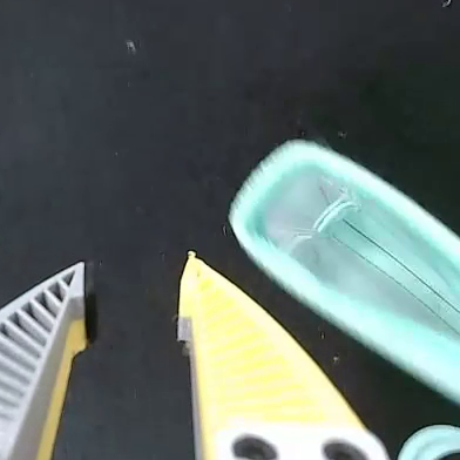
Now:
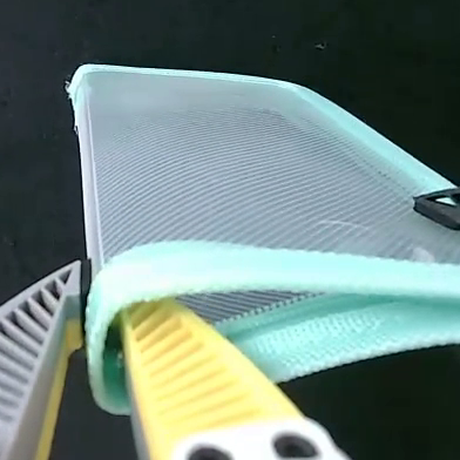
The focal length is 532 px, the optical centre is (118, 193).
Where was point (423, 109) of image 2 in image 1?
[434, 198]
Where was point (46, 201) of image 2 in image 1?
[79, 254]
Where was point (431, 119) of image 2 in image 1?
[441, 207]
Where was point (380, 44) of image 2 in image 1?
[396, 136]
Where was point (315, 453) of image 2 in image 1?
on the gripper
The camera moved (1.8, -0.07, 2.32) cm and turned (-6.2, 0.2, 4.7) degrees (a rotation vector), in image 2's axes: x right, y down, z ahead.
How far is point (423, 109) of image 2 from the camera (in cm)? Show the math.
Same point in image 1: (434, 198)
Lens distortion: small
Corrected for the turn = (434, 198) rotated by (6.2, -0.2, -4.7) degrees = (431, 114)
Disparity in x = 431 - 423 = 8 px, too small to triangulate
Depth: about 29.5 cm
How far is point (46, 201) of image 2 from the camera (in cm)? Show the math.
Same point in image 1: (79, 254)
Lens distortion: small
Corrected for the turn = (79, 254) rotated by (6.2, -0.2, -4.7) degrees = (80, 199)
Disparity in x = 80 - 46 = 34 px
Pixels from centre = 80 - 118 = -38 px
Depth = (focal length * move right - pixels from centre * move ahead) / disparity = (532 * 1.8 - (-38) * 2.32) / 34 = (957.6 - (-88.16)) / 34 = 1045.76 / 34 = 30.8 cm
